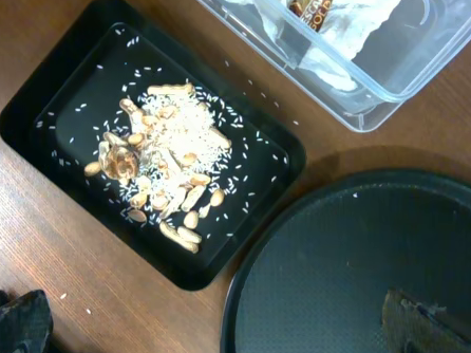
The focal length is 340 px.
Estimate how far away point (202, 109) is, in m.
0.38
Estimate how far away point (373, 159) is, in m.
0.38
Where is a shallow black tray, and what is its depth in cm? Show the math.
Location: (111, 43)
Opposite edges: (48, 56), (257, 228)
Span in the image = sqrt((257 - 48)^2 + (228 - 56)^2) = 271 px
Real span ≈ 27.9 cm
Distance = focal length * real span / span in the image = 340 * 27.9 / 271 = 35.0 cm
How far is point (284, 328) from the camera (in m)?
0.37
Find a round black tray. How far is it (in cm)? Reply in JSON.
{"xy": [398, 228], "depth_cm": 37.1}
